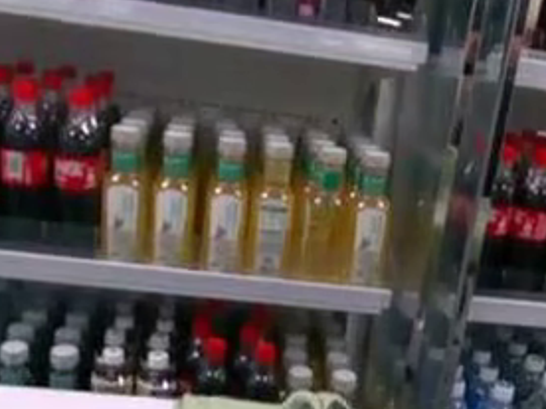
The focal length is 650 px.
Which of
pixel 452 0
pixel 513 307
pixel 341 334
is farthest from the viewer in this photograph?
pixel 341 334

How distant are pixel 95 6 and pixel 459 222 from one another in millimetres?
556

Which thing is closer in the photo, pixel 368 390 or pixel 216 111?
pixel 368 390

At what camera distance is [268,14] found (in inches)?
36.98

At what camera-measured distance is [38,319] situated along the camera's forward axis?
1.072 m

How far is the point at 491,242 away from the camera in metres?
1.004

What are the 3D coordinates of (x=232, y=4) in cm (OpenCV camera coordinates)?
(-5.6, -27.8, 94.0)

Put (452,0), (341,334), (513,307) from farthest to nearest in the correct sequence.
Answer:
1. (341,334)
2. (513,307)
3. (452,0)

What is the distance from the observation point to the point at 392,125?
48.19 inches

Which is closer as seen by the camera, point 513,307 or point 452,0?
point 452,0

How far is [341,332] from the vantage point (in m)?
1.164

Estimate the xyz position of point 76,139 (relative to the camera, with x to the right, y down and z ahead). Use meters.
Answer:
(-0.273, -0.089, 0.920)

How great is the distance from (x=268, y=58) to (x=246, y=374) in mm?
583

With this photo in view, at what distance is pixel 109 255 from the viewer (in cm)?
95.5

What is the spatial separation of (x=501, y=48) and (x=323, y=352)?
581 millimetres

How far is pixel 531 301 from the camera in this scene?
1000 millimetres

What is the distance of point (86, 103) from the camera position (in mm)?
928

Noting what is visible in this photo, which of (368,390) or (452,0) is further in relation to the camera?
(368,390)

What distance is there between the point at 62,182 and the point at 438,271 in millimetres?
538

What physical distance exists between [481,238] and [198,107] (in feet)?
1.955

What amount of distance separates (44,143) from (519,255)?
0.732 metres

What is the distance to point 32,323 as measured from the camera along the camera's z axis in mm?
1064

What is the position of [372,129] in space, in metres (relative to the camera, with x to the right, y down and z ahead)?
(0.193, -0.142, 1.266)
